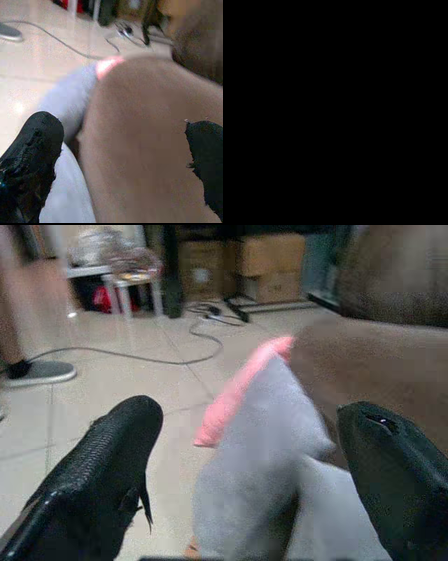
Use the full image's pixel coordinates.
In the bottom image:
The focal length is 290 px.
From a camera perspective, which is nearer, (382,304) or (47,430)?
(382,304)

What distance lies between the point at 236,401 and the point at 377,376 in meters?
0.380

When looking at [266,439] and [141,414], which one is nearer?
[141,414]

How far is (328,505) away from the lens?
34.2 cm

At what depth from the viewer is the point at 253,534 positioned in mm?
477

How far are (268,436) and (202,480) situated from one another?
0.243m

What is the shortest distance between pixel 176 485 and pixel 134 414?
73.7cm

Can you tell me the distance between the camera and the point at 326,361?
52.5cm

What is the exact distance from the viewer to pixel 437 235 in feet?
2.087

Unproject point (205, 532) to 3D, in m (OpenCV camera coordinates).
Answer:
(-0.038, 0.276, 0.554)

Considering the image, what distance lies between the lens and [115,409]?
86 mm

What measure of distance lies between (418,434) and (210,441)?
807 mm

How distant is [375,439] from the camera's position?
77mm

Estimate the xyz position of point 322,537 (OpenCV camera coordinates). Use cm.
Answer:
(11.5, 17.3, 33.3)

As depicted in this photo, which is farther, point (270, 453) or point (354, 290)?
point (354, 290)

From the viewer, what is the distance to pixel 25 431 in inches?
37.42

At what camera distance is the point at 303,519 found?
366mm
